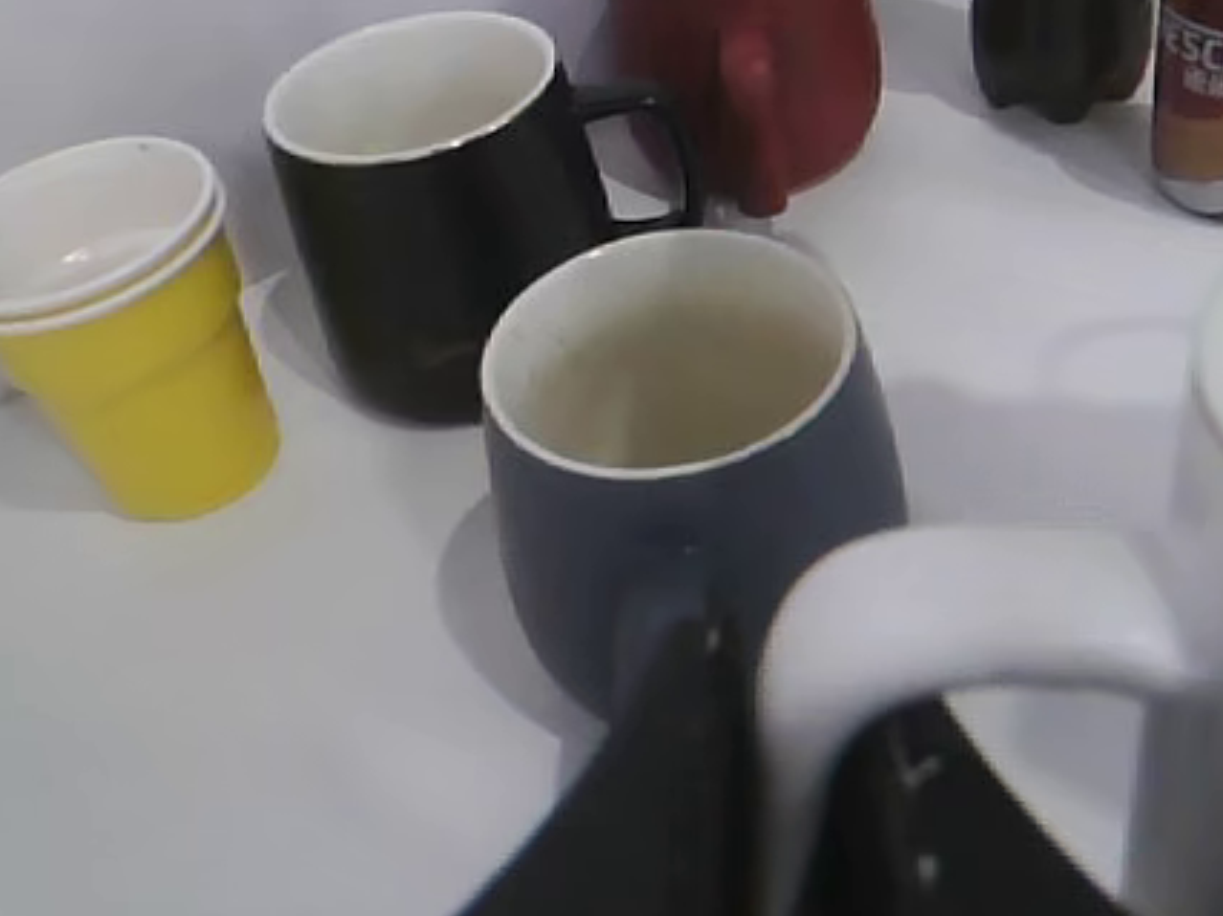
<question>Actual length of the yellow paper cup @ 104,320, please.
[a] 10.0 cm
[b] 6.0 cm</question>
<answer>a</answer>
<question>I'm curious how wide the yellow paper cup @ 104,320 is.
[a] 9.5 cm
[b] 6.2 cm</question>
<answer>b</answer>
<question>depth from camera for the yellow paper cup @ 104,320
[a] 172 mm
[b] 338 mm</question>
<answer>b</answer>
